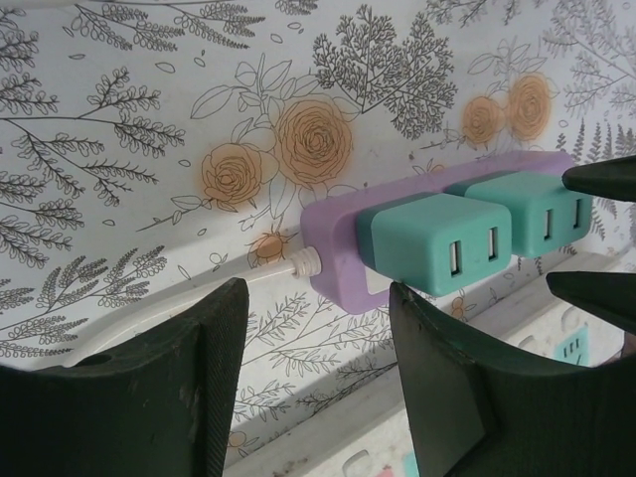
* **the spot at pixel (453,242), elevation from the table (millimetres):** 77
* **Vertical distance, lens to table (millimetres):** 170
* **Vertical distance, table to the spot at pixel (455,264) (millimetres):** 76
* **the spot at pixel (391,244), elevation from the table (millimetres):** 58
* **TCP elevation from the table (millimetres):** 43
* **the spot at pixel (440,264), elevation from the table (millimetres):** 77
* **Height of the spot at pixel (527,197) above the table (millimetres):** 73
